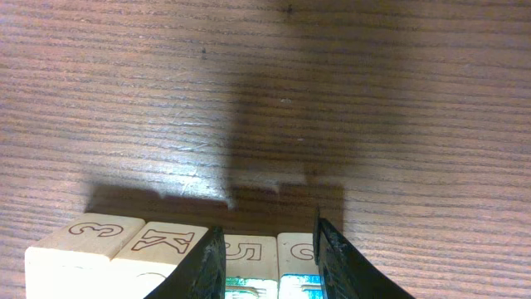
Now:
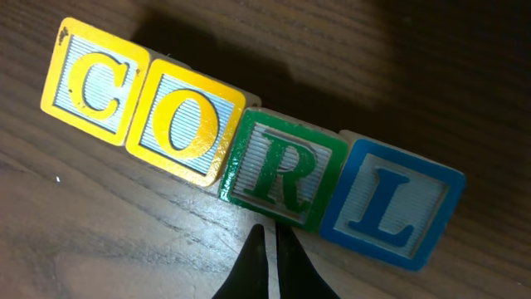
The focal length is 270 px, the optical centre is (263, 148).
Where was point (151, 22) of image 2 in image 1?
[97, 193]
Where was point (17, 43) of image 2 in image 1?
out of view
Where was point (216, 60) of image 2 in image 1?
[162, 208]
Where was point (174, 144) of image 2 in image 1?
out of view
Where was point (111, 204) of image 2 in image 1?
out of view
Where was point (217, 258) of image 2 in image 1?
out of view
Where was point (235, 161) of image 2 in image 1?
out of view
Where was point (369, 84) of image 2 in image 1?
[287, 193]
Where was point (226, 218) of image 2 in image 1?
out of view
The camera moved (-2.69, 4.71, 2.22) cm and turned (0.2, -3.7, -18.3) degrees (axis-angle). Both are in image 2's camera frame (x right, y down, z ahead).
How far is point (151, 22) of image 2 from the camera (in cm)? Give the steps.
Same point in image 1: (97, 193)
Lens distortion: small
Without the rotation = (97, 193) rotated by (-0.2, 3.7, 18.3) degrees = (114, 143)
Disparity in y = 143 − 22 = 121 px
Pixels from centre = 143 − 148 = -5 px
Depth = (focal length × move down − pixels from centre × move ahead) / disparity = (270 × 4.71 − (-5) × 2.22) / 121 = (1271.7 − (-11.1)) / 121 = 1282.8 / 121 = 10.6 cm
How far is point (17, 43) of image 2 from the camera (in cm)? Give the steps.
Same point in image 1: out of view, so can't triangulate
Depth ≈ 11.5 cm
